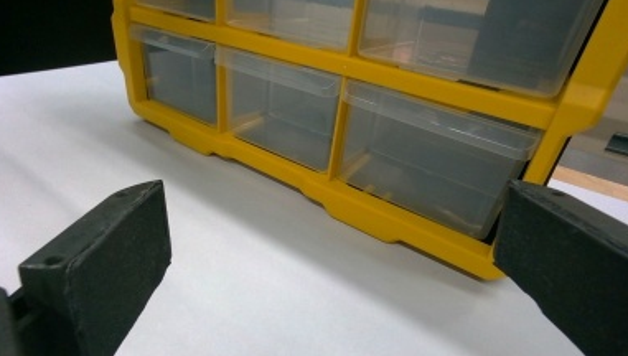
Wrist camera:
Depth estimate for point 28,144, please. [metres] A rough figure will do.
0.32 metres from the camera.
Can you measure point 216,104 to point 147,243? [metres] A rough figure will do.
Somewhere around 0.26 metres.
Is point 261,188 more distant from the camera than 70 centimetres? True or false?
false
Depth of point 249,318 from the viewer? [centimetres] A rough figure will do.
Estimated at 19 centimetres.
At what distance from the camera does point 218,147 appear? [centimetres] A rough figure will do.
Approximately 33 centimetres.
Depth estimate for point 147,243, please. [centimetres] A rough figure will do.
Looks like 8 centimetres.
